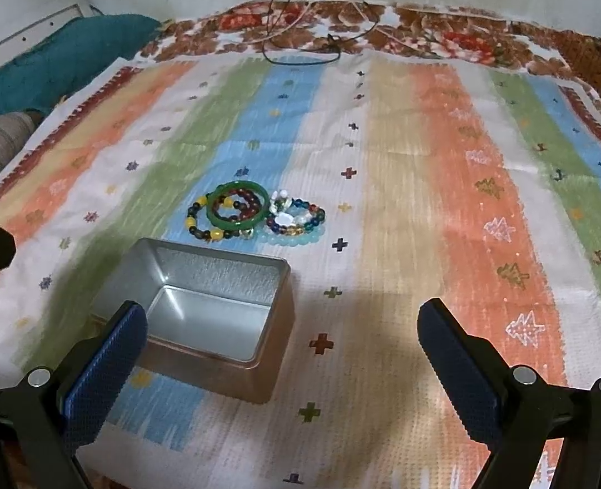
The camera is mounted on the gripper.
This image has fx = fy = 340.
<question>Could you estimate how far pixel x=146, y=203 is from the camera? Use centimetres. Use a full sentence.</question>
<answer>Pixel x=146, y=203 is at a depth of 41.4 centimetres.</answer>
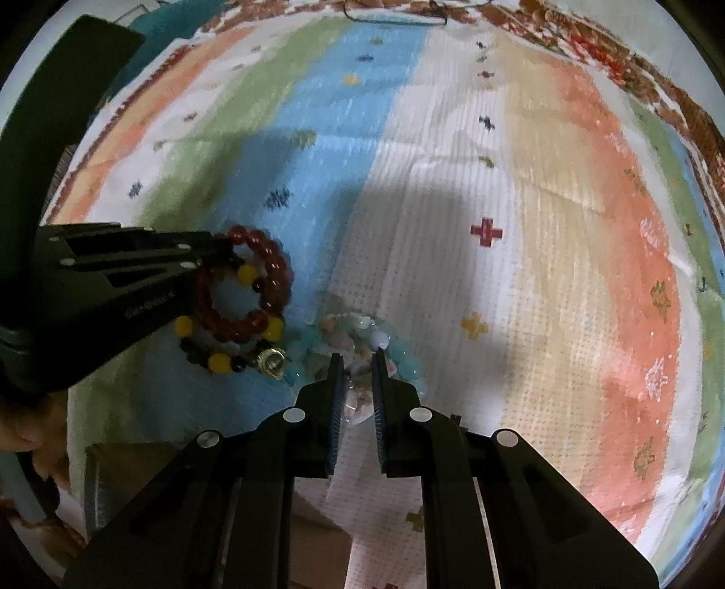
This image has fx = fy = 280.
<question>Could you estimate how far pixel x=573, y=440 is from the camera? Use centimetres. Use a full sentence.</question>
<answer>Pixel x=573, y=440 is at a depth of 11.7 centimetres.</answer>
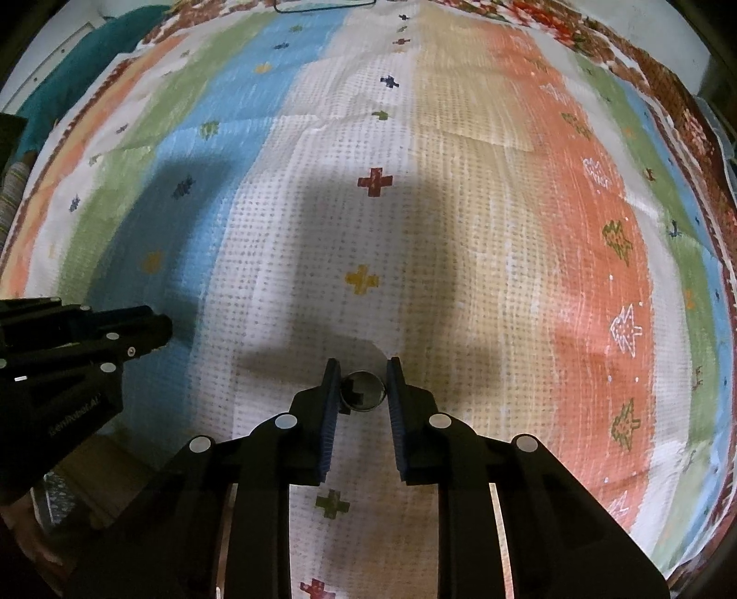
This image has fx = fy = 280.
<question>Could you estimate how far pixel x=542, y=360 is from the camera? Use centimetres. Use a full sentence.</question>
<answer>Pixel x=542, y=360 is at a depth of 13.0 centimetres.</answer>
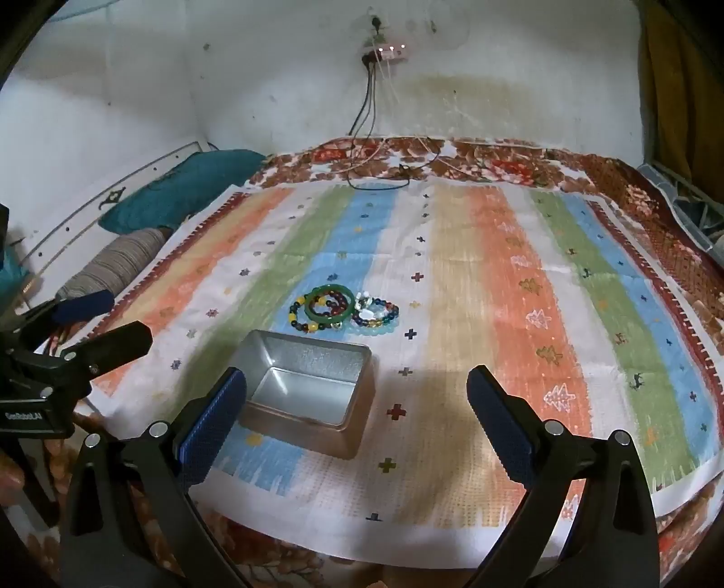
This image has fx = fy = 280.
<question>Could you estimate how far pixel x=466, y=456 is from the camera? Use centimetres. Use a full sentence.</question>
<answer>Pixel x=466, y=456 is at a depth of 21.7 centimetres.</answer>
